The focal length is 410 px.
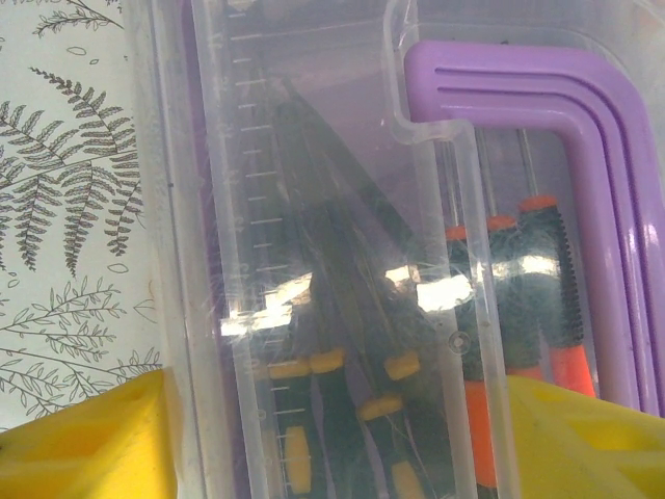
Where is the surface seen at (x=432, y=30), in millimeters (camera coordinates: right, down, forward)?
(40, -90, 164)

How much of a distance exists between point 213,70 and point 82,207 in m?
0.11

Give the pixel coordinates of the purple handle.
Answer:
(538, 89)

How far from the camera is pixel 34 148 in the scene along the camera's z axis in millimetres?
193

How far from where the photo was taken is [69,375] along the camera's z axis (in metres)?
0.19

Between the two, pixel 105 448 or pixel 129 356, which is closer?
pixel 105 448

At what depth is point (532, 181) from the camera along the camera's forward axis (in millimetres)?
135

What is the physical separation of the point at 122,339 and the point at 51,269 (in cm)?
4.7

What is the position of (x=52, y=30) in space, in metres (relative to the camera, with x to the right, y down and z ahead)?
(-0.140, -0.108, 0.197)

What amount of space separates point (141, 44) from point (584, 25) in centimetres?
20.4

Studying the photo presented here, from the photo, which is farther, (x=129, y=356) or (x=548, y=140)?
(x=129, y=356)

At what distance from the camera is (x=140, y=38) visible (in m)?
0.20

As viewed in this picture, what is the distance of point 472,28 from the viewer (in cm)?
17.2

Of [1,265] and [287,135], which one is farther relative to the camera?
[1,265]

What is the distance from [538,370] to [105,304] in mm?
189

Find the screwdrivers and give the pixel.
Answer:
(535,270)

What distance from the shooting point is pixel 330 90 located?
0.458 feet

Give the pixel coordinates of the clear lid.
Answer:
(313, 156)

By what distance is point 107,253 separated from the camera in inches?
7.78

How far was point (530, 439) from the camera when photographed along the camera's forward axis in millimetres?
80
